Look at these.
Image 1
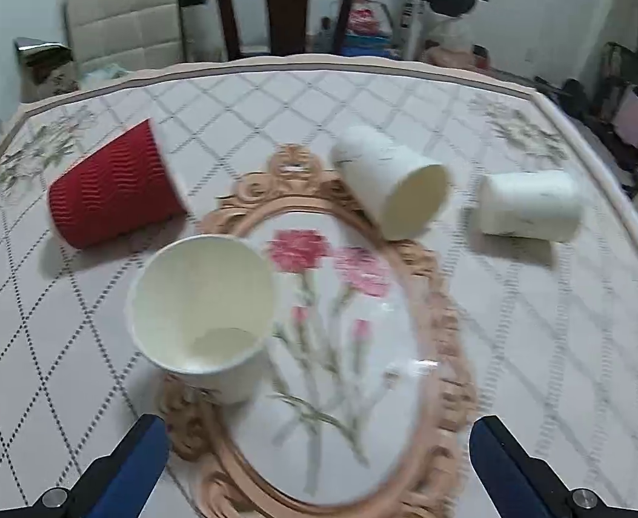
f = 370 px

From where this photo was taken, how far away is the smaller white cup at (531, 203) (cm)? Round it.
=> Around 28cm.
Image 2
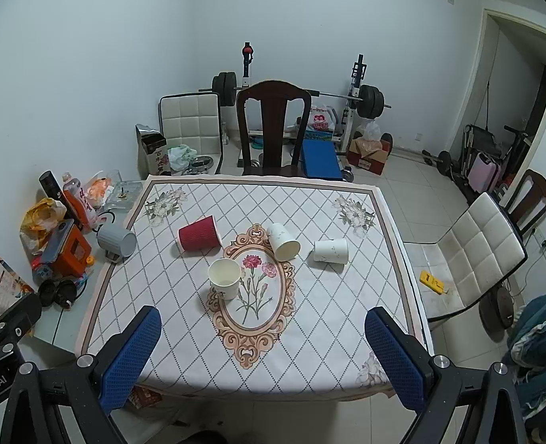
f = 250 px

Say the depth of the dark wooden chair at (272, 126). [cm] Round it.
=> Around 137cm.
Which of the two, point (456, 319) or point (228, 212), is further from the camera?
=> Point (456, 319).
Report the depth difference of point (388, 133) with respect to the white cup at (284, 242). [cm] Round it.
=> Around 192cm.
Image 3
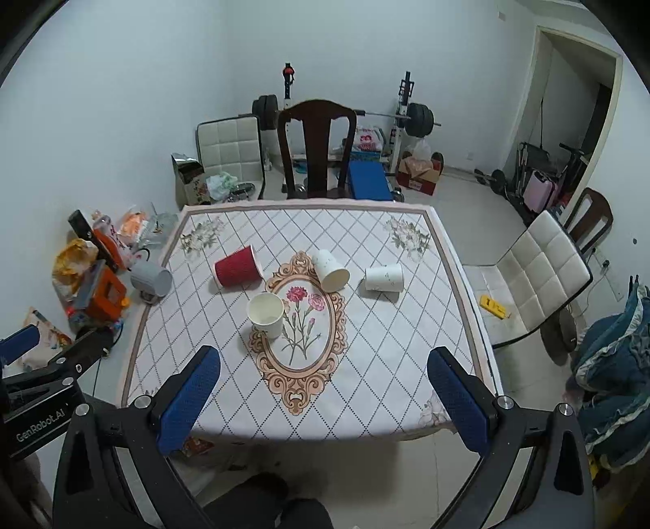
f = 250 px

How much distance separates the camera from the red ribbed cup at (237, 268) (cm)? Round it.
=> Around 57cm.
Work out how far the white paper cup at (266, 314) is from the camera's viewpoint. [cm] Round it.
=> Around 49cm.
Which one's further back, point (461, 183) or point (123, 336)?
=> Point (461, 183).
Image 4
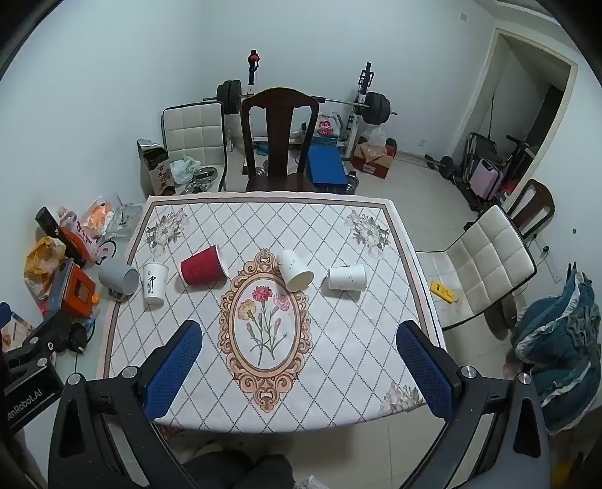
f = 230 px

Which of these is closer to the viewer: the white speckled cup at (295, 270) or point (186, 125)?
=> The white speckled cup at (295, 270).
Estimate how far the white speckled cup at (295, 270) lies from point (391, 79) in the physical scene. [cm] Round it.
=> Around 239cm.
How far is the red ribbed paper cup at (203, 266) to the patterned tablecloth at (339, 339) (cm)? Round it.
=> Around 36cm.
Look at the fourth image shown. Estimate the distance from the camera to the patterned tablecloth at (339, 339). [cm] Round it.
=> Around 52cm.
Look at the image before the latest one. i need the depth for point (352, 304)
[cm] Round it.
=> Around 59cm.
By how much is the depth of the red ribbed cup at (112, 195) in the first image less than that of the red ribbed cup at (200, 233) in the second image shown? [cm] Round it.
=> 38cm.
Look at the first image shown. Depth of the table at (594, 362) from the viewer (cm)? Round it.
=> Around 25cm.
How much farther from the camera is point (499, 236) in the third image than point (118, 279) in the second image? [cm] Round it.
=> 131cm.
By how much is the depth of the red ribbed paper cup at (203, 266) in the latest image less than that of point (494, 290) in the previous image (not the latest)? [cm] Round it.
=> 47cm.
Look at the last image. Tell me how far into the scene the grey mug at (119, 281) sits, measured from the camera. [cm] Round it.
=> Around 45cm.
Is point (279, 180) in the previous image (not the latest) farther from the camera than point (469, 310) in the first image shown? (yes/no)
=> Yes.
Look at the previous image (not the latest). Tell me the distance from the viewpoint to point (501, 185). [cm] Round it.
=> Around 227cm.
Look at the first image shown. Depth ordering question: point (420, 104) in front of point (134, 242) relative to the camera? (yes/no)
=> No.
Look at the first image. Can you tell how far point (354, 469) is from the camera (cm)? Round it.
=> Around 20cm.
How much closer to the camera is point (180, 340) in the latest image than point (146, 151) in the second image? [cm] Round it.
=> 108cm.
